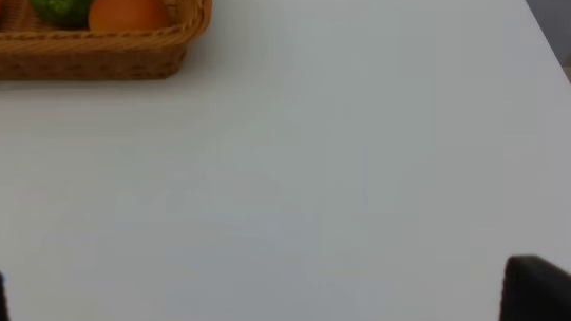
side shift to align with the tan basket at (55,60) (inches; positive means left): +5.8
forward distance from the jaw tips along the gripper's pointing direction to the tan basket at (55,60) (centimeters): 40.5
